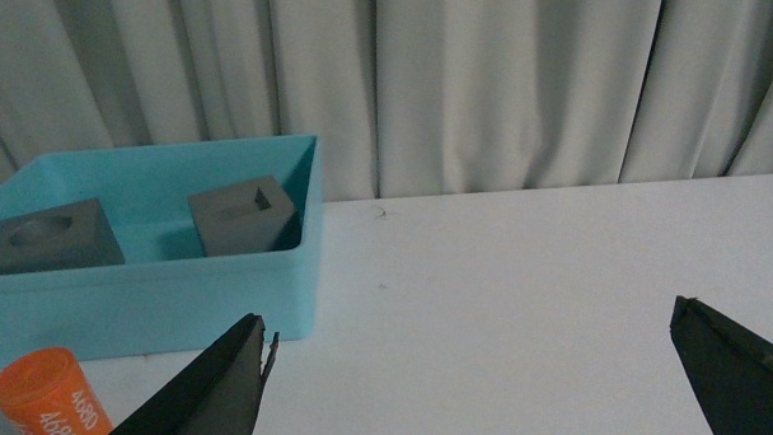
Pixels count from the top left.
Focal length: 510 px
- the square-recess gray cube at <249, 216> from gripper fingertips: 0.40 m
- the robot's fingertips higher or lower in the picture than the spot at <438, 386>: Higher
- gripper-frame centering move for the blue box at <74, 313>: Left 0.28 m / down 0.21 m
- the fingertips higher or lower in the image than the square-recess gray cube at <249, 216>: Lower
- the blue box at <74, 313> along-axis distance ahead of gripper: 0.23 m
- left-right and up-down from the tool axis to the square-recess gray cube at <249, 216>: Left 0.16 m / down 0.18 m
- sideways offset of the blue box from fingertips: Left 0.28 m
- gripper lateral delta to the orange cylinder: Left 0.23 m
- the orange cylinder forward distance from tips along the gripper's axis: 0.13 m
